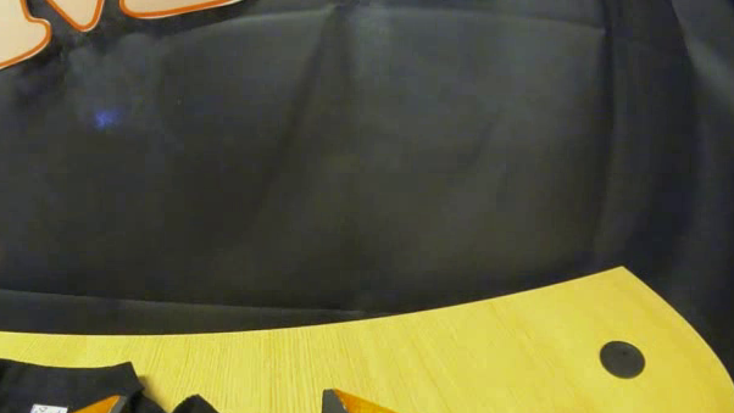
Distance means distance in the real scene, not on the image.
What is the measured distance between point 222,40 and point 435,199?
0.285 metres

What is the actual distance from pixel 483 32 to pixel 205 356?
1.493ft

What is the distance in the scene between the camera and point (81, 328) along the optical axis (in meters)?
0.402

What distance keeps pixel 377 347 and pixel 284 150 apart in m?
0.231

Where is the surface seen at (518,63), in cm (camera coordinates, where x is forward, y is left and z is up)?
(40.8, -18.6, 18.0)

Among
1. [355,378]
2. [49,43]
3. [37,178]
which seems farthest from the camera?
[37,178]

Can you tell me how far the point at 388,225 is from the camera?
440 mm

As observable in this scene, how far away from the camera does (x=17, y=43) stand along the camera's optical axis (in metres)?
0.294

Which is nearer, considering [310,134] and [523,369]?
[523,369]

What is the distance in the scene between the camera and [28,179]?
34.6 cm

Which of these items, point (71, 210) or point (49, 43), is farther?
point (71, 210)

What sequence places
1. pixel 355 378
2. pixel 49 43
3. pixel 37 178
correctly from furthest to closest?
pixel 37 178
pixel 49 43
pixel 355 378

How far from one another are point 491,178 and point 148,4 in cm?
41.5

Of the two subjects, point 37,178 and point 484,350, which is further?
point 37,178

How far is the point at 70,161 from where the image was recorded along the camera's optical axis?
0.353 m

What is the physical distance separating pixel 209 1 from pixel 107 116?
0.176 meters

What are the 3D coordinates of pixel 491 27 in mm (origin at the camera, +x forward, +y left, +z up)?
(391, -157, 220)

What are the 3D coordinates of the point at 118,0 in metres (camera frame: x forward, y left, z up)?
(0.314, 0.225, 0.261)

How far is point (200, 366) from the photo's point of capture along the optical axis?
10.83 inches

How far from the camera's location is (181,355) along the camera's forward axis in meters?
0.287

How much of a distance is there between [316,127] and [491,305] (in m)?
0.257

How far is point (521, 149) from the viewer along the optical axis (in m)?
0.437

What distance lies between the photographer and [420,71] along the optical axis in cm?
39.5
